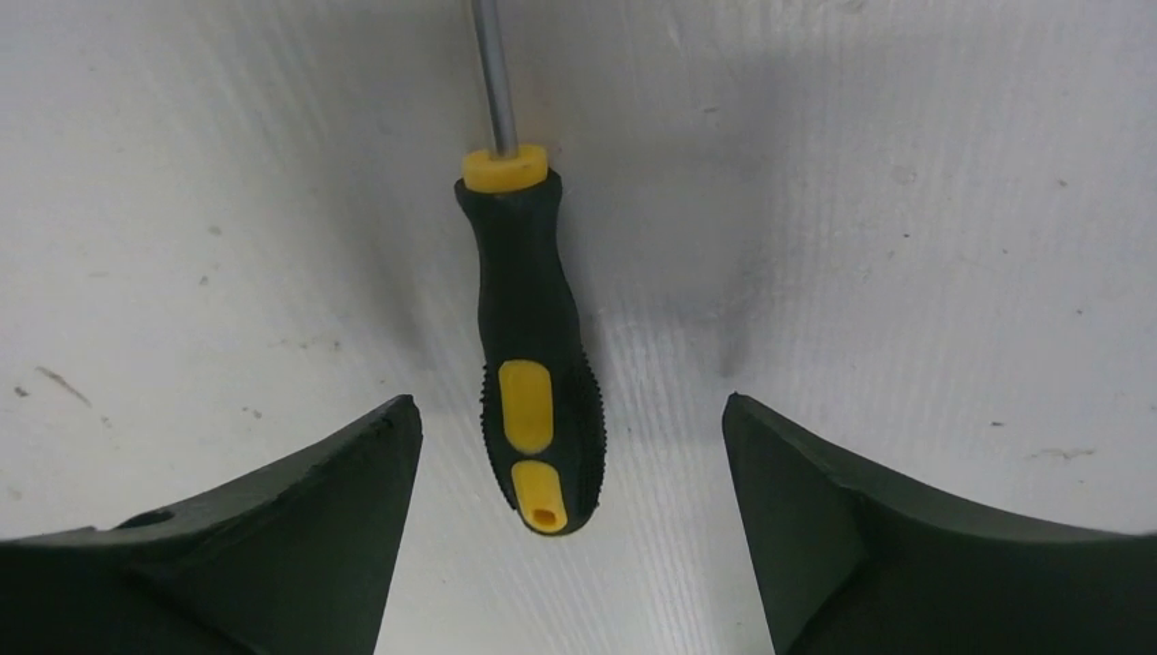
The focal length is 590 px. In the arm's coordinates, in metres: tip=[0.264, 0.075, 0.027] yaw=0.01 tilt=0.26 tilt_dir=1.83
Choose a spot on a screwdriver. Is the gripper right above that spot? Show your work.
Screwdriver: at (543, 430)
Going straight down, the gripper lands at: (574, 403)
Gap right in the image ≈ -0.007 m
Gap up in the image ≈ -0.002 m
Image right, in the arm's axes = (cos(yaw), sin(yaw)) = (cos(0.01), sin(0.01)) = (1.000, 0.010)
Image up, in the arm's axes = (-sin(yaw), cos(yaw)) = (-0.010, 1.000)
Move = gap right × image right + gap up × image up = -0.007 × (1.000, 0.010) + (-0.002) × (-0.010, 1.000) = (-0.007, -0.002) m
Goal = tip + move = (0.264, 0.075) + (-0.007, -0.002) = (0.257, 0.073) m
Distance to move = √((-0.007)² + (-0.002)²) = 0.007 m
Lined up (within 0.02 m)? 0.007 < 0.02, so yes
